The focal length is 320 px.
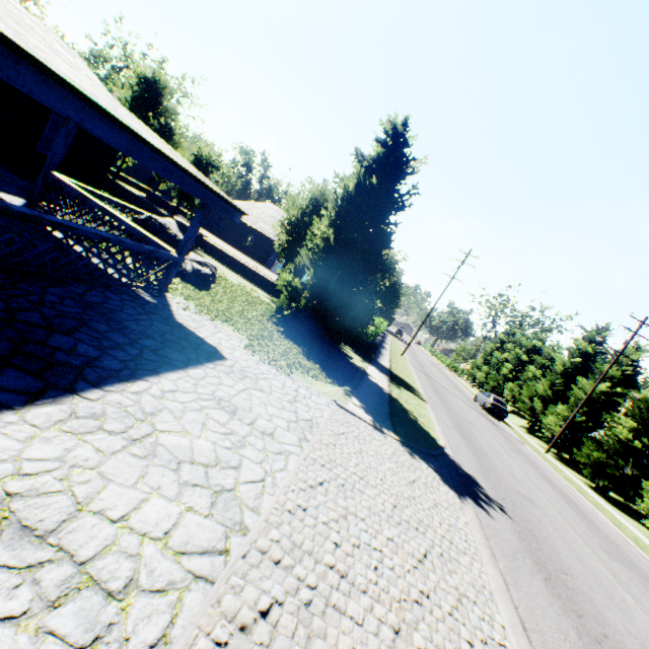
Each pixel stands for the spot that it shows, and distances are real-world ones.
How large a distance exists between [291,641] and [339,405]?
5.74m

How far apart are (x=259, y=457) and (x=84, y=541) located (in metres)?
2.26

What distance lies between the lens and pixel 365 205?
1355cm

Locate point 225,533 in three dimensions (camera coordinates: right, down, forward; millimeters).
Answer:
(-943, 1998, 3096)

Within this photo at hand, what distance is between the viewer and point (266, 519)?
11.6ft

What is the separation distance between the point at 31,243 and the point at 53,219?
7.62 feet

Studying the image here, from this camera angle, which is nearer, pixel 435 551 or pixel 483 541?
pixel 435 551

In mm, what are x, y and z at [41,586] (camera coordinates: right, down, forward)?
(-1771, 1638, 2027)

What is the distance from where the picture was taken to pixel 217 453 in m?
4.07

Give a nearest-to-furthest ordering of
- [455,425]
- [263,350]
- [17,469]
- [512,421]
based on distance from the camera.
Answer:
[17,469] → [263,350] → [455,425] → [512,421]

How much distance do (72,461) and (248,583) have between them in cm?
189

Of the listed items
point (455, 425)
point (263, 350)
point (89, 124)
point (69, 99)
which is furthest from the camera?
point (455, 425)

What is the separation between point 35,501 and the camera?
2.45 meters

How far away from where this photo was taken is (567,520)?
10.5m

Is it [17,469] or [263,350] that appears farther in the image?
[263,350]

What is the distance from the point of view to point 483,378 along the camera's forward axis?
1725 inches

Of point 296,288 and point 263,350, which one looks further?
point 296,288

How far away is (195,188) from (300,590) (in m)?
7.01

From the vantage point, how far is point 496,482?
9.99m

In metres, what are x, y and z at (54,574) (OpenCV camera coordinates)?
(-1.76, 1.63, 2.12)

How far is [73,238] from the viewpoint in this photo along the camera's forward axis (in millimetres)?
8617

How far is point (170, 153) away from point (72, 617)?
685 centimetres

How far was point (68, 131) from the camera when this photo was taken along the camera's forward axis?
921 cm
